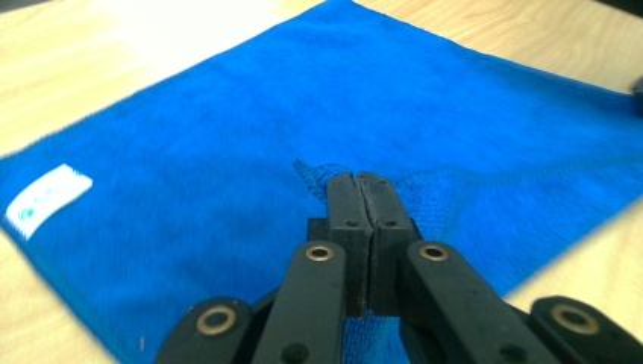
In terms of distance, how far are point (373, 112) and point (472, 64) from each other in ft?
0.330

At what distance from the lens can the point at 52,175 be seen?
17.1 centimetres

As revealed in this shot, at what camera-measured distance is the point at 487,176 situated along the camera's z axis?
183 mm

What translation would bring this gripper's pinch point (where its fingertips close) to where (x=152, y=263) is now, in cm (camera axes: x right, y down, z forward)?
(-8.2, 2.7, 2.6)

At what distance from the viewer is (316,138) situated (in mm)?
201

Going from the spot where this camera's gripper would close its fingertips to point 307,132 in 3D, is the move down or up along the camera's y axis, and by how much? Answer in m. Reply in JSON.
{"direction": "up", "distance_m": 0.038}

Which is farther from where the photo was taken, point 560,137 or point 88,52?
point 88,52

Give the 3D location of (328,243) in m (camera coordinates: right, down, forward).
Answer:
(0.001, 0.014, 0.076)

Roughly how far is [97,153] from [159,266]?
8.7cm

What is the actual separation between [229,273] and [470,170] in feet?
0.455

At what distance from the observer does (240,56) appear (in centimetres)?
24.5

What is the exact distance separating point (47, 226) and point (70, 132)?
63 millimetres

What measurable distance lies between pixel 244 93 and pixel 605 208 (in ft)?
0.758

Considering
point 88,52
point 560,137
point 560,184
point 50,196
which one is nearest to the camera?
point 50,196

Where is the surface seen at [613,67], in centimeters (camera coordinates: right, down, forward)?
(25.5, -10.0, 28.7)

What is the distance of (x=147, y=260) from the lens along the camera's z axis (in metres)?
0.141

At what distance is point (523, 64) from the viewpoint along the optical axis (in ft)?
0.905

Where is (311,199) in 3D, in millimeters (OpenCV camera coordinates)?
(-6, 9, 175)

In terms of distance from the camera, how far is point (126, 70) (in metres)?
0.227

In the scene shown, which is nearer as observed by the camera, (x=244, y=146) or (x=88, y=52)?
(x=244, y=146)

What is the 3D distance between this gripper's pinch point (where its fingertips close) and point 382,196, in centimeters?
2.0

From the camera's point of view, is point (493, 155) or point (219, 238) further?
point (493, 155)

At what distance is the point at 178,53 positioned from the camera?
0.243 meters

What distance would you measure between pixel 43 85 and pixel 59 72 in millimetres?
15

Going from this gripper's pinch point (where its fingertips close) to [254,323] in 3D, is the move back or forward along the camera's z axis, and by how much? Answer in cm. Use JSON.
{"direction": "back", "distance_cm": 5.5}

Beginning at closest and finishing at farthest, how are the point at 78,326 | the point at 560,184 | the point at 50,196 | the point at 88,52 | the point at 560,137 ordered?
the point at 78,326
the point at 50,196
the point at 560,184
the point at 560,137
the point at 88,52

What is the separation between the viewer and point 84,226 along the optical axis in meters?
0.155
